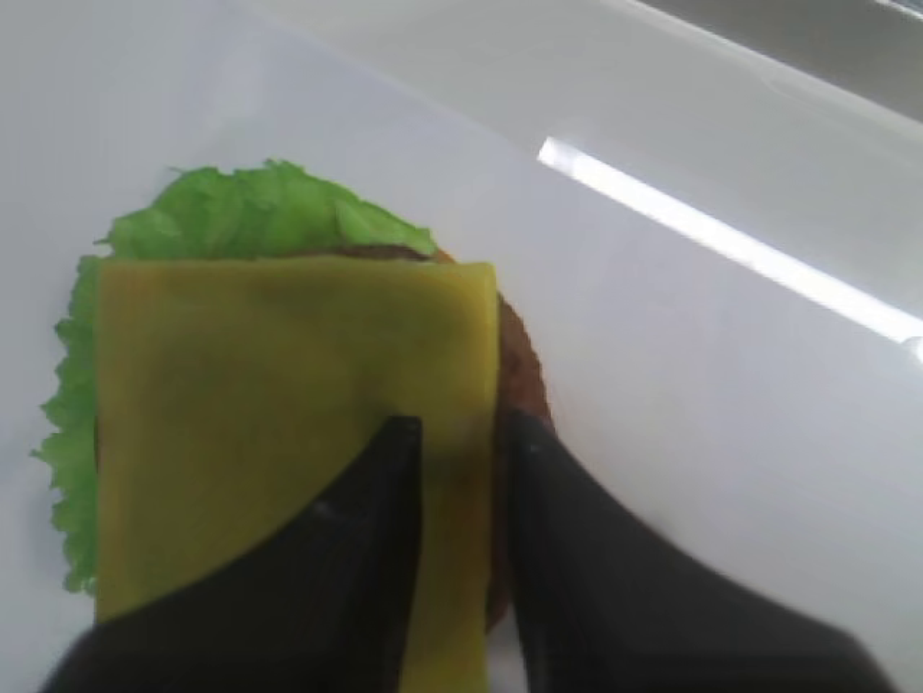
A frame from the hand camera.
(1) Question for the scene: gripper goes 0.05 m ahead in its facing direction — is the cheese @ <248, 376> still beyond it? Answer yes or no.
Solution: no
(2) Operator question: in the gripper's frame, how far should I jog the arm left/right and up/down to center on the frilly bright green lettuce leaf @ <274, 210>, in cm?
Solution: Move 4.3 cm left and 4.0 cm up.
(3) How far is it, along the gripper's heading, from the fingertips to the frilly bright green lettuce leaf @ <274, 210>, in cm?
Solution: 5.9 cm or so.
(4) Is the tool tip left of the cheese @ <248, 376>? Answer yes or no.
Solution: no
